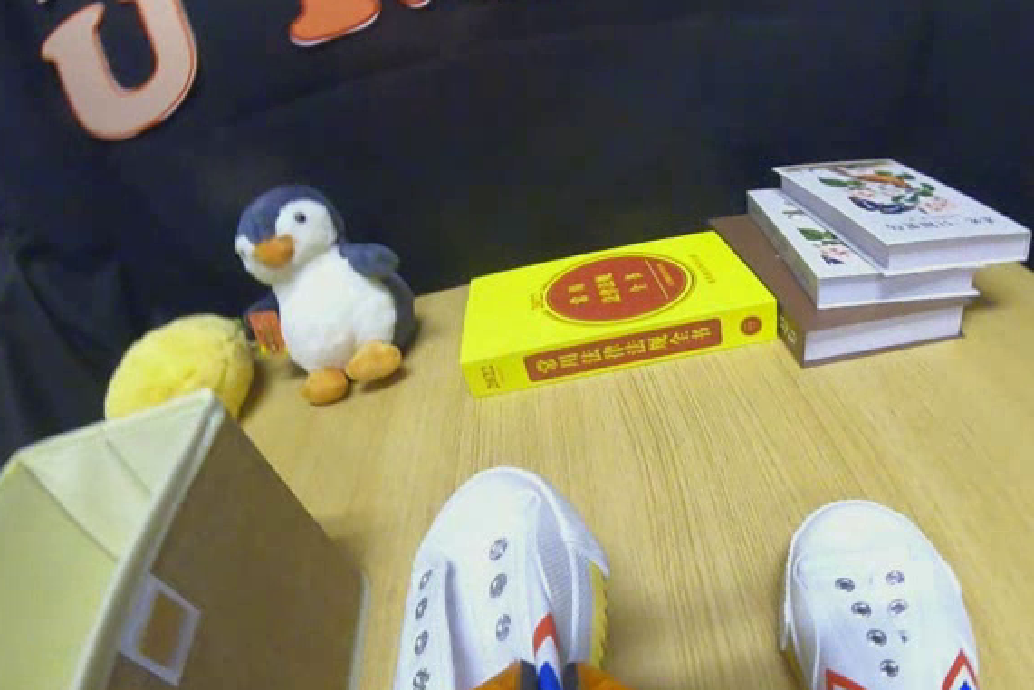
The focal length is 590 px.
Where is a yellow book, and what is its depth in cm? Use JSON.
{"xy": [618, 312], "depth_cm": 49.7}
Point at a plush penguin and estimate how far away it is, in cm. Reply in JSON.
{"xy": [319, 294], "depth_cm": 52.1}
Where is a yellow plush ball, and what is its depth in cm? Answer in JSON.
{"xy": [181, 363], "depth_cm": 50.3}
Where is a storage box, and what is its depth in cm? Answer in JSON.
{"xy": [165, 656], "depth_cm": 17.0}
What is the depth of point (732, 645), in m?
0.27
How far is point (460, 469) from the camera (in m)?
0.44
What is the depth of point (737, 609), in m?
0.28
